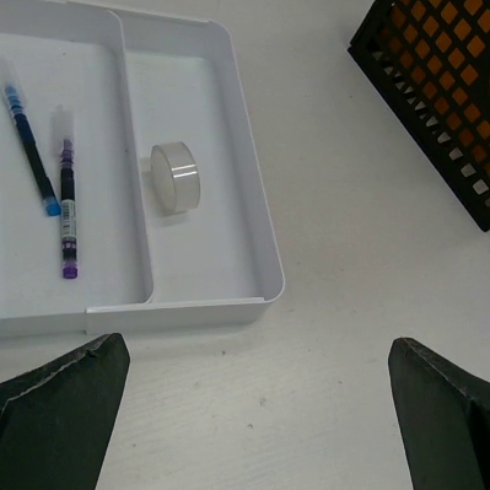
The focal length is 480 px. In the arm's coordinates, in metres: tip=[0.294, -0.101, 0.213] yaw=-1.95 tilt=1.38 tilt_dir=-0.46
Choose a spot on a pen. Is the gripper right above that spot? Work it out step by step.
Pen: pixel (5, 74)
Spot straight below the gripper: (161, 448)
Offset right in the picture ≈ -0.152 m
Offset up in the picture ≈ 0.266 m
Picture right, in the arm's axes = (cos(yaw), sin(yaw)) = (cos(-1.95), sin(-1.95)) = (-0.370, -0.929)
Picture up, in the arm's axes = (-sin(yaw), cos(yaw)) = (0.929, -0.370)
Move = offset right · picture right + offset up · picture up = -0.152 · (-0.370, -0.929) + 0.266 · (0.929, -0.370) = (0.303, 0.043) m
Target = tip + move = (0.294, -0.101) + (0.303, 0.043) = (0.597, -0.058) m
Distance to move = √(0.303² + 0.043²) = 0.306 m
Lined up (within 0.02 m)? 0.306 ≥ 0.02, so no
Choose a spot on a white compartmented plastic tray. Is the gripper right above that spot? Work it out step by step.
White compartmented plastic tray: pixel (144, 79)
Spot straight below the gripper: (161, 448)
Offset right in the picture ≈ -0.052 m
Offset up in the picture ≈ 0.308 m
Picture right, in the arm's axes = (cos(yaw), sin(yaw)) = (cos(-1.95), sin(-1.95)) = (-0.370, -0.929)
Picture up, in the arm's axes = (-sin(yaw), cos(yaw)) = (0.929, -0.370)
Move = offset right · picture right + offset up · picture up = -0.052 · (-0.370, -0.929) + 0.308 · (0.929, -0.370) = (0.305, -0.066) m
Target = tip + move = (0.294, -0.101) + (0.305, -0.066) = (0.599, -0.167) m
Distance to move = √(0.305² + (-0.066)²) = 0.312 m
Lined up (within 0.02 m)? 0.312 ≥ 0.02, so no
